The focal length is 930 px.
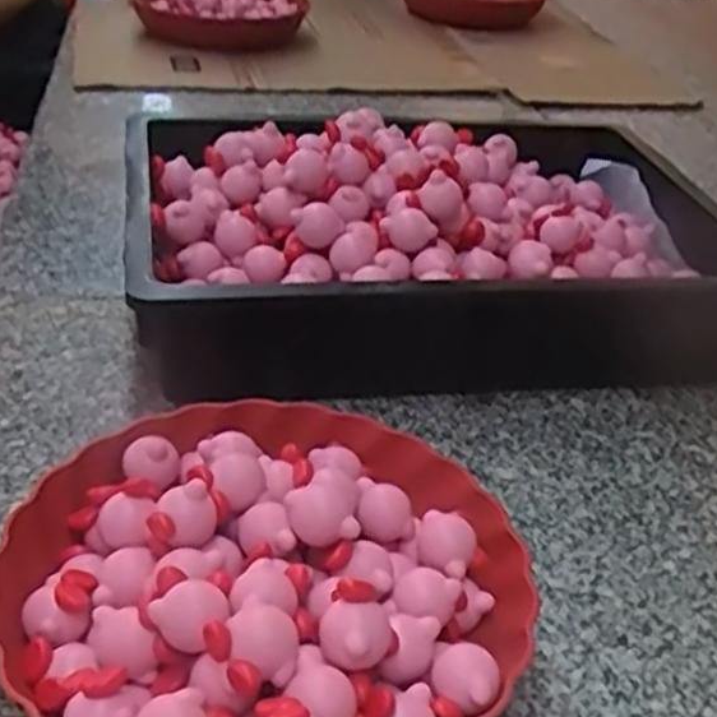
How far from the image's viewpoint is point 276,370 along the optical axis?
570 mm

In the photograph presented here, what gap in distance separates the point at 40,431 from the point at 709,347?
44.3cm

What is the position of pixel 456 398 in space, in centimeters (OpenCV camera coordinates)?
(6.5, 2.7, 62.4)

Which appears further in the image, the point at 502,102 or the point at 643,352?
the point at 502,102

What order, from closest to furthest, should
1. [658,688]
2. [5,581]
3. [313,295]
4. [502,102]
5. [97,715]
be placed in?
[97,715]
[5,581]
[658,688]
[313,295]
[502,102]

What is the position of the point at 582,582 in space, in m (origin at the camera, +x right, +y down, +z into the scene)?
(0.121, 0.121, 0.499)

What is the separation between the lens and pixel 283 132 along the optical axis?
0.697 meters

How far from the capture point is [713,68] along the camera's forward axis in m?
1.319

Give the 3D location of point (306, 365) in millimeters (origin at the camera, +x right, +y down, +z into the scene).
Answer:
(-32, 5, 575)

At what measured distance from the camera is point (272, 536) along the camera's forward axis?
427 millimetres

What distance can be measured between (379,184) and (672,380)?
246mm

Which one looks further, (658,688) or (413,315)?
(413,315)

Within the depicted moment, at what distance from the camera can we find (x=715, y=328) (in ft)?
2.061

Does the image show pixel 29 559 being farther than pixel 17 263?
No

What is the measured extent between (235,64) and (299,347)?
68.7cm

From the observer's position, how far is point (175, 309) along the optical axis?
21.02 inches

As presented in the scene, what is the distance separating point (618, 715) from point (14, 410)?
1.268 ft

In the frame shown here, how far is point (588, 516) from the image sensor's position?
54.5 cm

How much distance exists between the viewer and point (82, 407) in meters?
0.583

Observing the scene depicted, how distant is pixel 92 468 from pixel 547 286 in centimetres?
29.2

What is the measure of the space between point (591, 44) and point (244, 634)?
1.213 m

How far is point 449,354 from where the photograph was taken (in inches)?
23.84

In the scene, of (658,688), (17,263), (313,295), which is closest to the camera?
(658,688)
